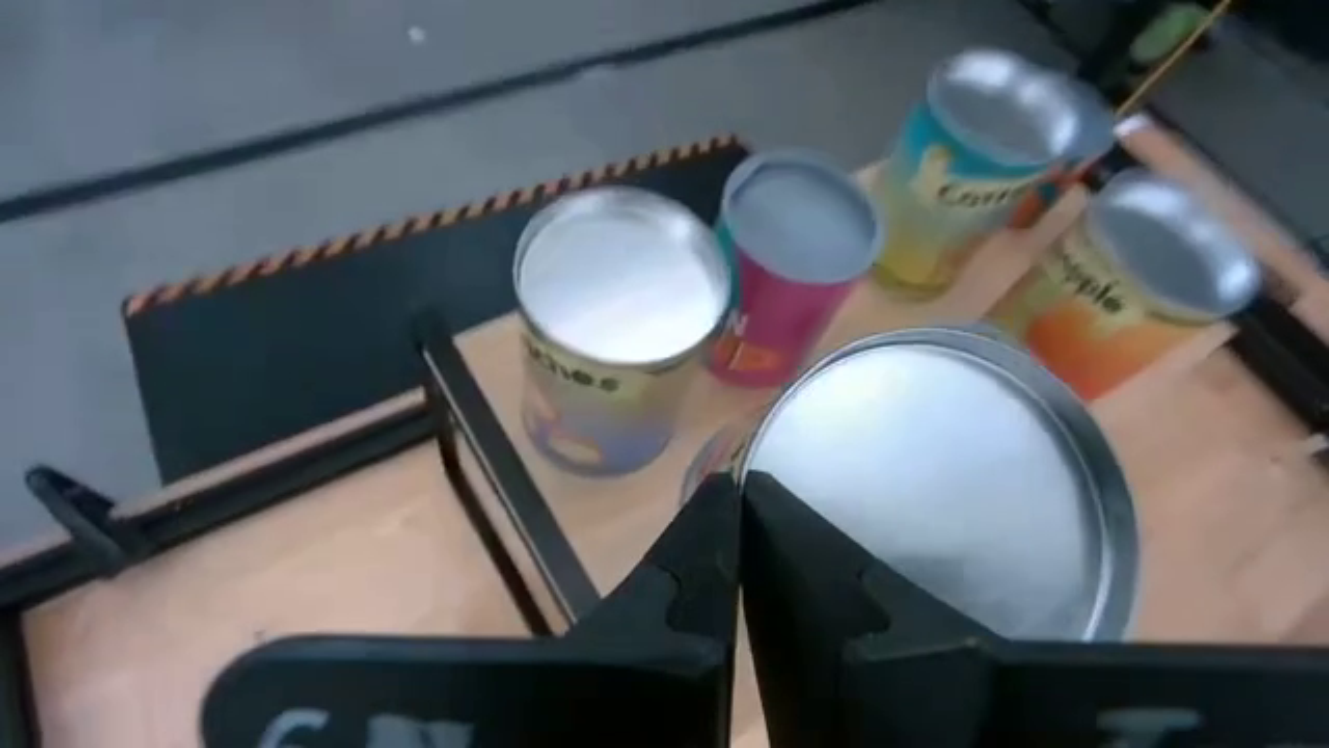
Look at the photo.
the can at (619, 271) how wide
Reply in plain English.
Roughly 0.059m.

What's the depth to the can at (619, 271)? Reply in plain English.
The camera is 0.211m from the can at (619, 271).

